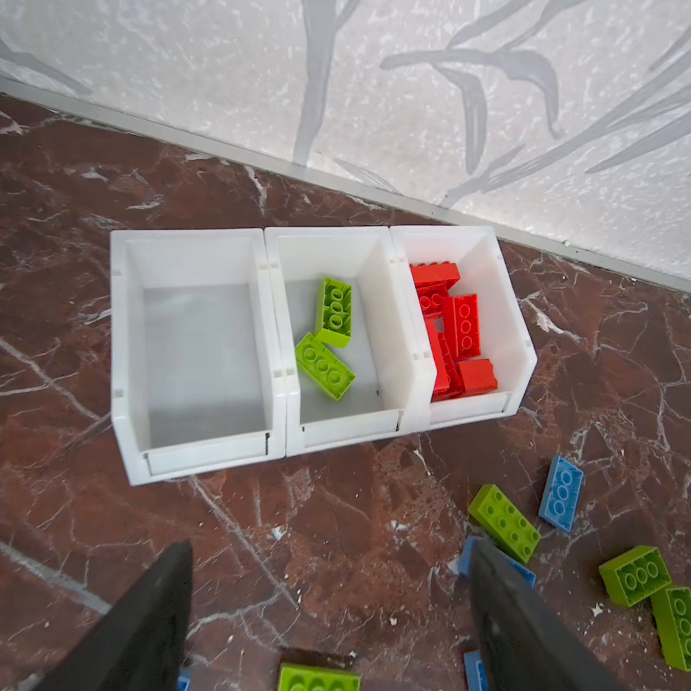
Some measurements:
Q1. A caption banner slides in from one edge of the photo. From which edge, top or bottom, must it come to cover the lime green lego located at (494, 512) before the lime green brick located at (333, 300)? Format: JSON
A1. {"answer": "bottom"}

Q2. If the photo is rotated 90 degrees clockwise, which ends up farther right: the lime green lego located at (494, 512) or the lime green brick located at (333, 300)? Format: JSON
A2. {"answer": "the lime green brick"}

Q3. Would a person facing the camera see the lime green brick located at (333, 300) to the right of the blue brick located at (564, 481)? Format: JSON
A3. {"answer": "yes"}

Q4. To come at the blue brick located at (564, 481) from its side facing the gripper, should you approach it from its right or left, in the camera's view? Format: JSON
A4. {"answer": "left"}

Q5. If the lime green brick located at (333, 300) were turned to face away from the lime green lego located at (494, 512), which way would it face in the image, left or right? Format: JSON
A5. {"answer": "left"}

